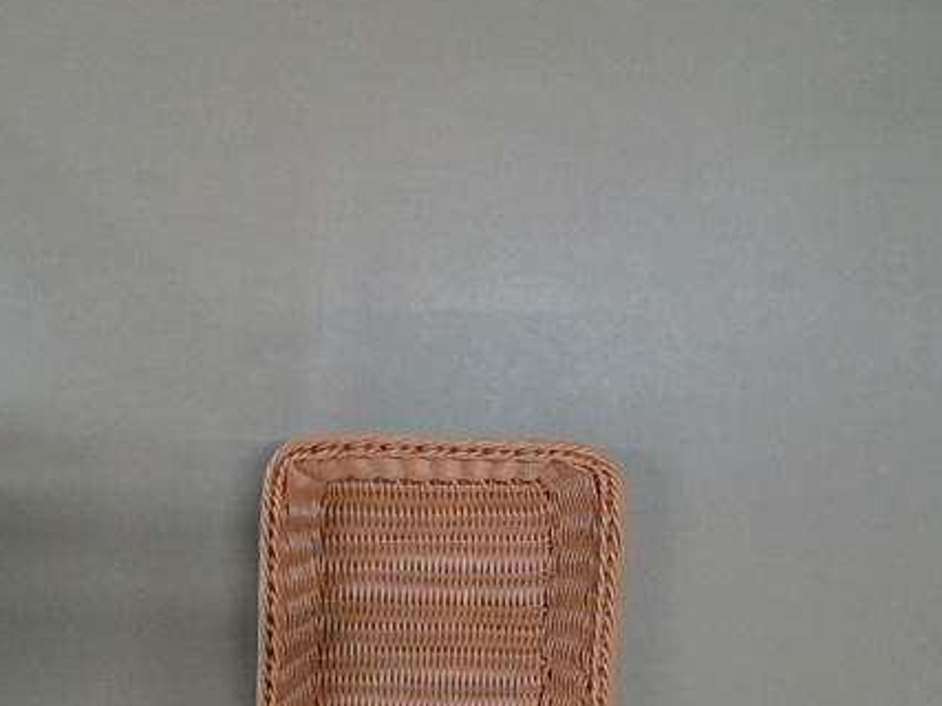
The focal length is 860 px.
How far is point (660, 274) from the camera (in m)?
0.636
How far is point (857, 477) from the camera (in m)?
0.650
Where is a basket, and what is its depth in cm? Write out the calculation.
Position in the image: (440, 574)
Edge pixels: (262, 678), (610, 686)
Apparent size = √((610 − 262)² + (686 − 678)²) = 348 px
Real size ≈ 23.9 cm
Depth = focal length × real size ÷ apparent size = 860 × 23.9 ÷ 348 = 59.1 cm
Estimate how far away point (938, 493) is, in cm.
65.4
